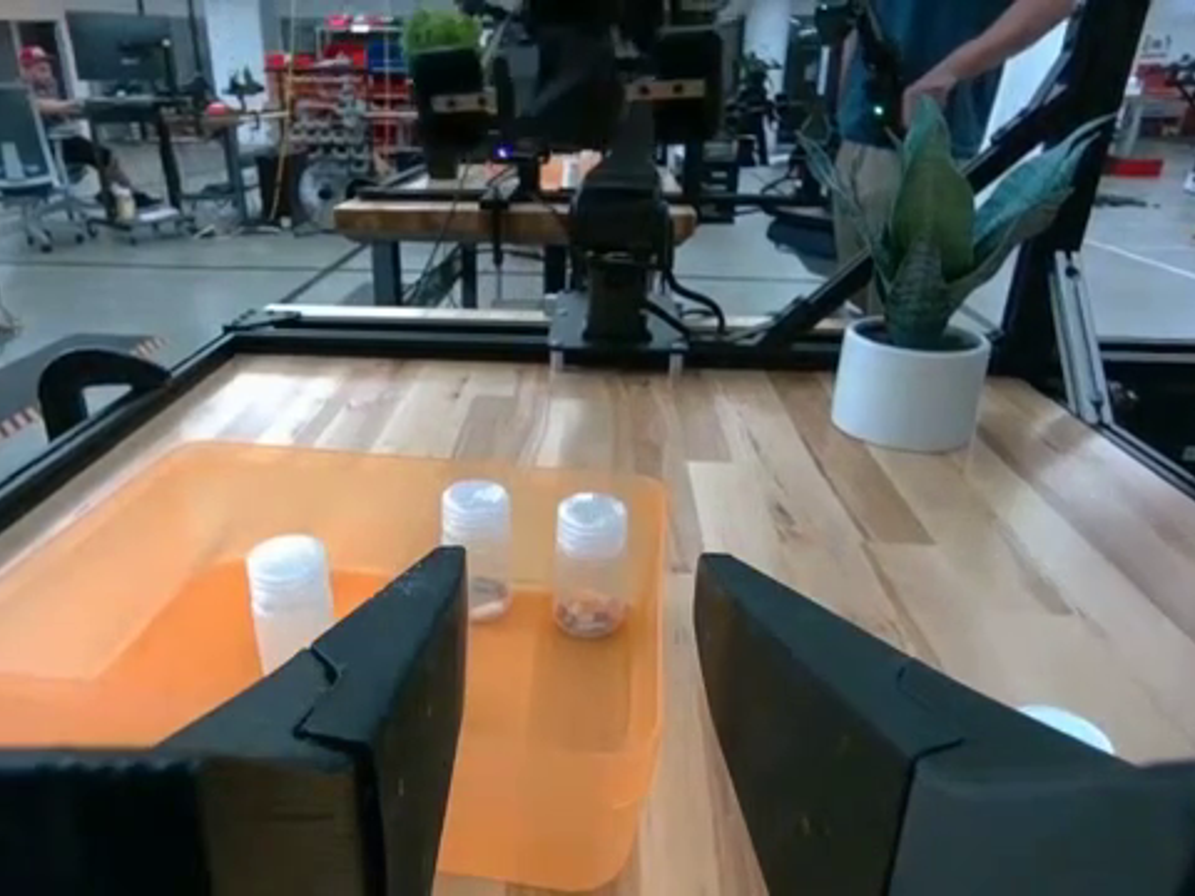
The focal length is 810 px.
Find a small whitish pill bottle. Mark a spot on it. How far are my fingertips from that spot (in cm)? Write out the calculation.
Where the fingertips would meet: at (594, 596), depth ≈ 11.0 cm
Small whitish pill bottle: at (290, 563), depth ≈ 32.7 cm
Ahead = object depth − fingertip depth = 32.7 − 11.0 = 21.7 cm
Right of the fingertips ≈ -10.3 cm
Down from the fingertips ≈ 2.5 cm
Distance = √(ahead² + right² + down²) = √(21.7² + (-10.3)² + 2.5²) = 24.2 cm
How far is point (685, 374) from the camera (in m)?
0.725
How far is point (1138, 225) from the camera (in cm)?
447.7
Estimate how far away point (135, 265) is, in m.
4.198
